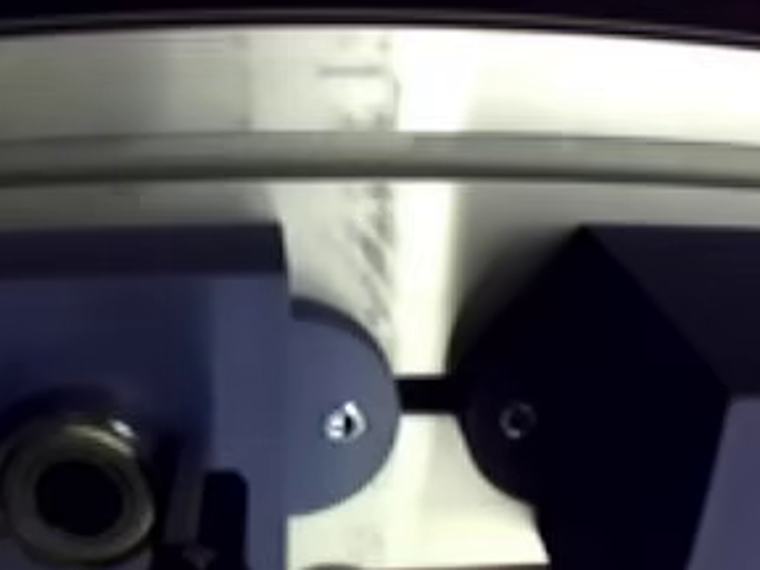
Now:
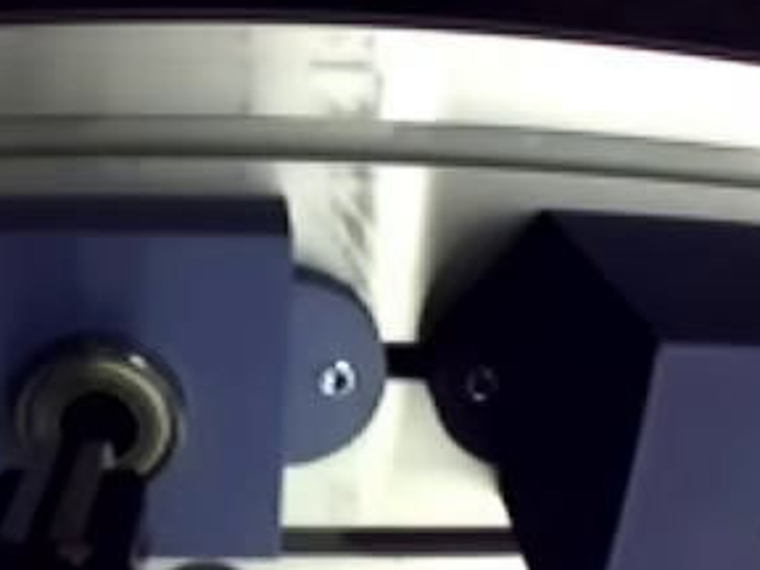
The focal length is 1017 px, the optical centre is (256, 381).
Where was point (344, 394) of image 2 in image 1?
[353, 438]
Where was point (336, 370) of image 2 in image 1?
[344, 413]
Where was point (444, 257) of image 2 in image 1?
[474, 279]
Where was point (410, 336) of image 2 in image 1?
[437, 367]
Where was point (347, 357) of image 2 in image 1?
[355, 398]
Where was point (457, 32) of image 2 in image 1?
[482, 30]
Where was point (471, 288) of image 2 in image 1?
[503, 313]
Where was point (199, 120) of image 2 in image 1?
[193, 137]
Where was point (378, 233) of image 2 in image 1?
[399, 256]
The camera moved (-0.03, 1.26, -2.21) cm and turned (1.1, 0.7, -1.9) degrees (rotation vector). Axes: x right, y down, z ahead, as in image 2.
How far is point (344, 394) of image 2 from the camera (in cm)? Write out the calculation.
Match in image 1: (353, 438)
Lens distortion: small
With the camera's turn undone = (353, 438) rotated by (-1.1, -0.7, 1.9) degrees = (338, 461)
Shift in y = 461 - 394 = 67 px
Pixels from centre = 461 - 381 = 80 px
Depth = (focal length × move down - pixels from centre × move ahead) / shift = (1017 × 1.26 - 80 × (-2.21)) / 67 = (1281.42 - (-176.8)) / 67 = 1458.22 / 67 = 21.8 cm
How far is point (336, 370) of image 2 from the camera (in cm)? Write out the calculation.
Match in image 1: (344, 413)
Lens distortion: small
With the camera's turn undone = (344, 413) rotated by (-1.1, -0.7, 1.9) degrees = (330, 435)
Shift in y = 435 - 370 = 65 px
Pixels from centre = 435 - 381 = 54 px
Depth = (focal length × move down - pixels from centre × move ahead) / shift = (1017 × 1.26 - 54 × (-2.21)) / 65 = (1281.42 - (-119.34)) / 65 = 1400.76 / 65 = 21.6 cm
